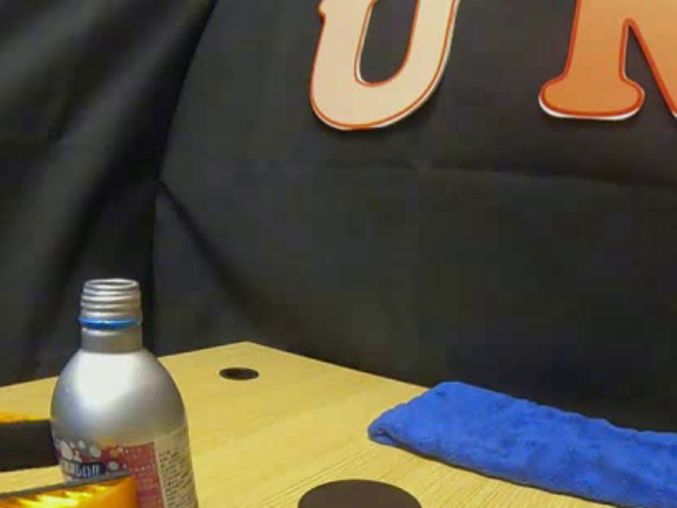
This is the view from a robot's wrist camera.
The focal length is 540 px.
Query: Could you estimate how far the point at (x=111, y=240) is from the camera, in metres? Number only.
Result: 0.902
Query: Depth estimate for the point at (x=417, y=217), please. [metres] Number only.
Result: 0.669
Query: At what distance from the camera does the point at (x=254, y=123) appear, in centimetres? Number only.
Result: 91.0
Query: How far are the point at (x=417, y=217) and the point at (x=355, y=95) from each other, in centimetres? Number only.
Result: 24.0
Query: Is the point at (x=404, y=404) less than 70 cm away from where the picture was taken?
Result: Yes.
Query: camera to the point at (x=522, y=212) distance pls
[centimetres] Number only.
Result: 57.2
